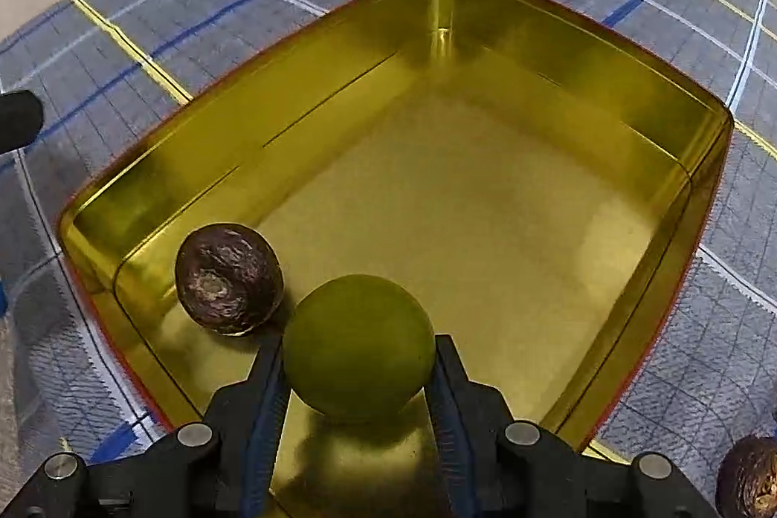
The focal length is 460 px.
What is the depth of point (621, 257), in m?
0.17
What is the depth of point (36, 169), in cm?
22.8
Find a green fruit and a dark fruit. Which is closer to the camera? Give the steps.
Green fruit: at (360, 344), depth ≈ 9.6 cm
Dark fruit: at (228, 270), depth ≈ 14.9 cm
Compare the depths: 9.6 < 14.9
Closer to the camera: green fruit
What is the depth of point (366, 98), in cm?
22.6
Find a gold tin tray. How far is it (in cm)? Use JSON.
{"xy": [459, 140], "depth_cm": 20.7}
